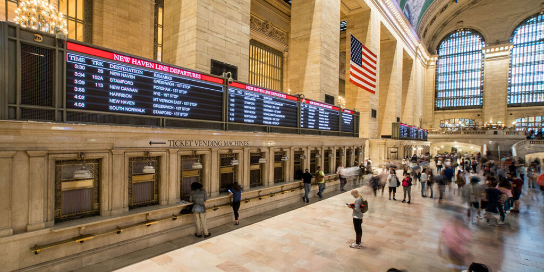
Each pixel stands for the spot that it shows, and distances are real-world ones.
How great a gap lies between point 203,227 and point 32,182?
3.99 meters

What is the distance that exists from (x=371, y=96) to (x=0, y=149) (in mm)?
23156

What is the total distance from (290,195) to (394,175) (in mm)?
5368

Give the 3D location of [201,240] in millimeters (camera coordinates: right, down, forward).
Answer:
(-1978, 2911, 7098)

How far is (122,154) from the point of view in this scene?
6.12m

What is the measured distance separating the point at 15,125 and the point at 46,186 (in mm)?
1347

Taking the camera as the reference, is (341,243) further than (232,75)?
No

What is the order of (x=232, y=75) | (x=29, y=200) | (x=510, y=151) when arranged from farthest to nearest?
(x=510, y=151) > (x=232, y=75) > (x=29, y=200)

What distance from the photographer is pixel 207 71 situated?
9.20 meters

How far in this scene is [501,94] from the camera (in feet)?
152

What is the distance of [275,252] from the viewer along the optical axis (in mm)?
6441

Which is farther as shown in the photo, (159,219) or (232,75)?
(232,75)

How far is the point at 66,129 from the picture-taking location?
5.05m

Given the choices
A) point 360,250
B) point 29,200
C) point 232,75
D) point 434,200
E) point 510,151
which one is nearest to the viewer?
point 29,200

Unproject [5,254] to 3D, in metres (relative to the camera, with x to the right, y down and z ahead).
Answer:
(-4.77, 2.11, 4.55)

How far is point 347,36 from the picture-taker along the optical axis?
23.4m

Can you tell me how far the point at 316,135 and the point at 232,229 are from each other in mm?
6739

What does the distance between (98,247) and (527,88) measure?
213 feet

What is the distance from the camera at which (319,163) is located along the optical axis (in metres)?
13.8

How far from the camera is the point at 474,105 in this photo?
167ft

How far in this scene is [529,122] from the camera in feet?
147

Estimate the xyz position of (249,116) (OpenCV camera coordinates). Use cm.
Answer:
(-82, -74, 948)

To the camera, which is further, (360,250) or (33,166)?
(360,250)
